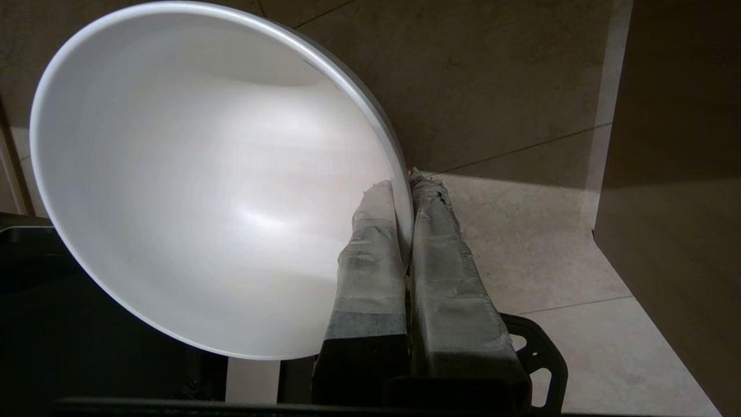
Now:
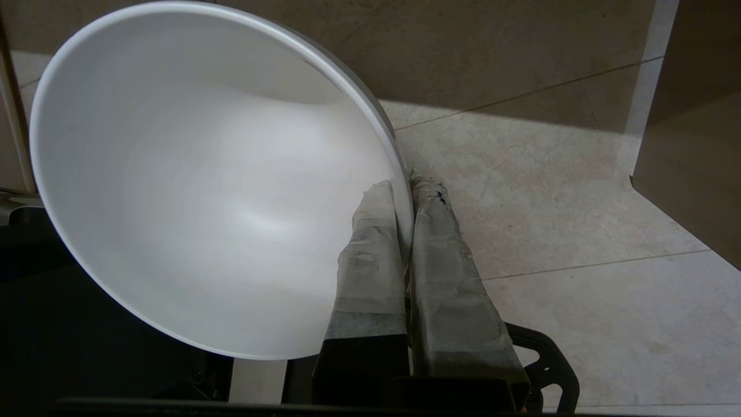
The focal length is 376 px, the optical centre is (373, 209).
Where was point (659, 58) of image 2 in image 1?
[608, 124]
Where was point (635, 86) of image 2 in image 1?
[591, 148]
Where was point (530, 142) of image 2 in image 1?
[500, 199]
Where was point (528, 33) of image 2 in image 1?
[490, 104]
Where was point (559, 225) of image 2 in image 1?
[533, 272]
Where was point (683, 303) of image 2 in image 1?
[653, 338]
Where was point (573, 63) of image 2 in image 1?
[534, 130]
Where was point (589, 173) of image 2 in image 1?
[556, 225]
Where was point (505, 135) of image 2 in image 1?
[477, 193]
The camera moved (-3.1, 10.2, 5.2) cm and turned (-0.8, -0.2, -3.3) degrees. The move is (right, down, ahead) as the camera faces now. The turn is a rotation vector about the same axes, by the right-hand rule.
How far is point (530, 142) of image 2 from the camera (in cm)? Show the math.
Same point in image 1: (500, 199)
Lens distortion: small
Corrected for the turn = (500, 199) rotated by (0.8, 0.2, 3.3) degrees = (502, 201)
Shift in y = 201 − 142 = 59 px
Pixels from centre = 201 − 209 = -8 px
Depth = (focal length × move down − pixels from centre × move ahead) / shift = (376 × 10.2 − (-8) × 5.2) / 59 = (3835.2 − (-41.6)) / 59 = 3876.8 / 59 = 65.7 cm
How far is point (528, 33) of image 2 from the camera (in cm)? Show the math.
Same point in image 1: (490, 104)
Lens distortion: small
Corrected for the turn = (490, 104) rotated by (0.8, 0.2, 3.3) degrees = (498, 105)
Shift in y = 105 − 33 = 72 px
Pixels from centre = 105 − 209 = -104 px
Depth = (focal length × move down − pixels from centre × move ahead) / shift = (376 × 10.2 − (-104) × 5.2) / 72 = (3835.2 − (-540.8)) / 72 = 4376 / 72 = 60.8 cm
